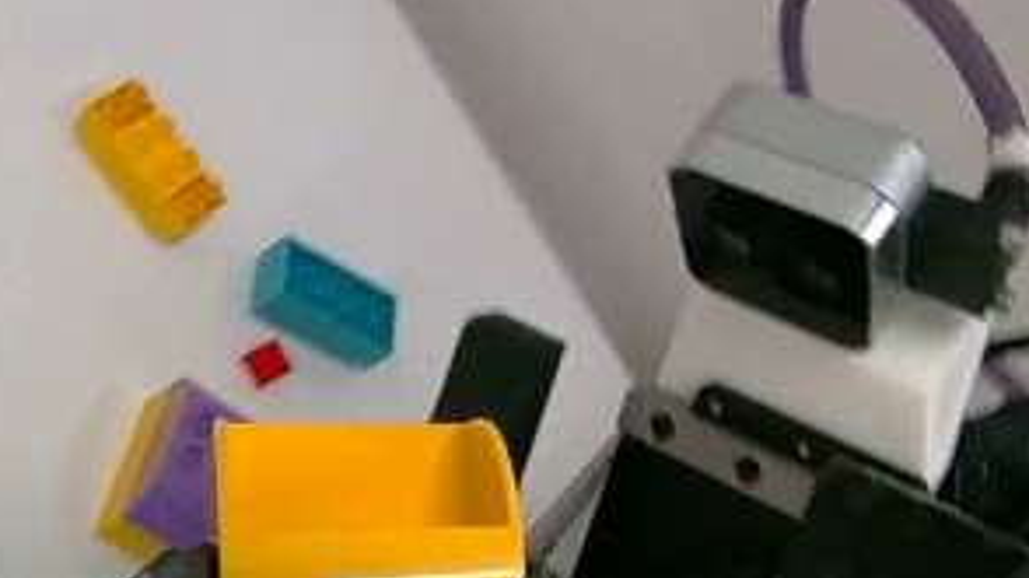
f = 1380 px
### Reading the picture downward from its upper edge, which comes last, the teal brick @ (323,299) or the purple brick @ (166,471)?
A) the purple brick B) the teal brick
A) the purple brick

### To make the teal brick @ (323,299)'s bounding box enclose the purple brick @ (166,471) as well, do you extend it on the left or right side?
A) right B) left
B) left

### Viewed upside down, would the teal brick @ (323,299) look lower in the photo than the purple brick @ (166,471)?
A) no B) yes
B) yes

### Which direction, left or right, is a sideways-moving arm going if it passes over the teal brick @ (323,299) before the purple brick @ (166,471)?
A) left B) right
A) left

